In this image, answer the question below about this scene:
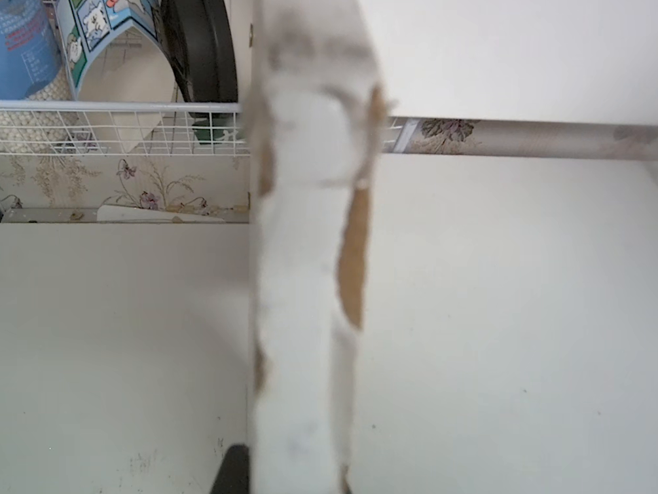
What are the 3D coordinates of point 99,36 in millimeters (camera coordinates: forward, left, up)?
(191, 109, 93)

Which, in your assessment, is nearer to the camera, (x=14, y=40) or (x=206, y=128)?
(x=14, y=40)

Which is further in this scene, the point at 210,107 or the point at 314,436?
the point at 210,107

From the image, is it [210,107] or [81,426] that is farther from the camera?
[81,426]

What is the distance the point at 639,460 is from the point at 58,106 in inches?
10.63

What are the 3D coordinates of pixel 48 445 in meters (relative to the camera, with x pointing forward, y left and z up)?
(0.334, 0.222, -0.145)

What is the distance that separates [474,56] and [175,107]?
139 millimetres

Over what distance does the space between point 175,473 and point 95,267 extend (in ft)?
0.685

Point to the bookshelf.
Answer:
[300,234]

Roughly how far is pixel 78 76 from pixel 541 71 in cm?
21.2

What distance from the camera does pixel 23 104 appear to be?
0.199 metres

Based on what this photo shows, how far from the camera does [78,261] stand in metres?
0.433

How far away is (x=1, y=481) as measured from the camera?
12.42 inches

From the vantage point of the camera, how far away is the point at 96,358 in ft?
1.243

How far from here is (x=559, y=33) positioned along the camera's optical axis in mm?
171

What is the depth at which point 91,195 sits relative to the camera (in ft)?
1.597

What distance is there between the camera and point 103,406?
14.07 inches

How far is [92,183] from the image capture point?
0.476 m
